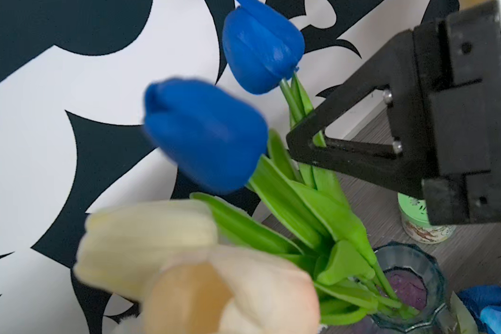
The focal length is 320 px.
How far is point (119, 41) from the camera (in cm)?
27.6
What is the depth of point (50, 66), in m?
0.255
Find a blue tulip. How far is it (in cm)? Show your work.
Location: (264, 45)
Edges: (223, 27), (294, 71)
Apparent span = √((294 - 223)² + (71 - 27)²) = 84 px
True span ≈ 3.6 cm
Depth = focal length × true span / apparent span = 320 × 3.6 / 84 = 13.7 cm
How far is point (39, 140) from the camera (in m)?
0.273
